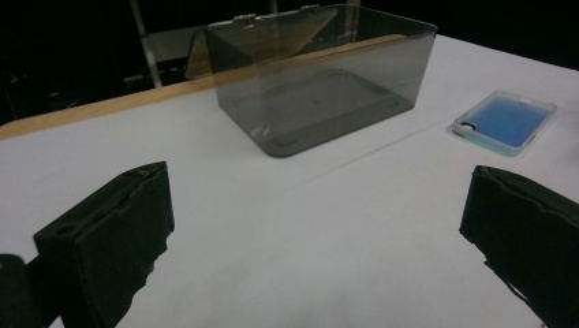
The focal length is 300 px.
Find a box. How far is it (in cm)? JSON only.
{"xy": [316, 69], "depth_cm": 26.6}
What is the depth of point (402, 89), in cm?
35.3
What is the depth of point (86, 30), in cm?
141.6
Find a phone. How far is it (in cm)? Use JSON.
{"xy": [501, 125], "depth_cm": 35.5}
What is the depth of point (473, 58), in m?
0.540
